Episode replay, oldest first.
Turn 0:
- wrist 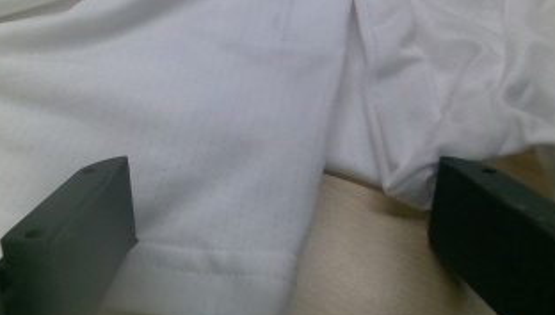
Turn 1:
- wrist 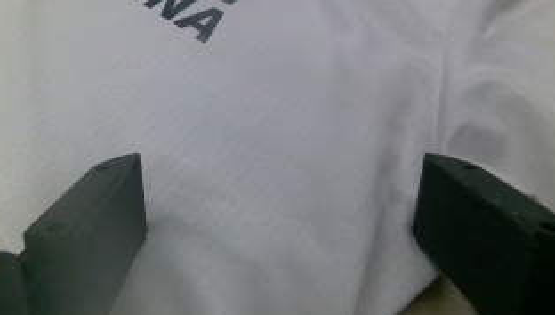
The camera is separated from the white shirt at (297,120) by 12.4 cm.
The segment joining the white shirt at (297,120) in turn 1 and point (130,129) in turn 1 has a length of 5.3 cm.
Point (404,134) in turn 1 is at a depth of 12.5 cm.
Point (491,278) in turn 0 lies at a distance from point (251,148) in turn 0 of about 5.9 cm.
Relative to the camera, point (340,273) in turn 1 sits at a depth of 9.5 cm.
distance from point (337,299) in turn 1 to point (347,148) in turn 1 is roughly 4.5 cm
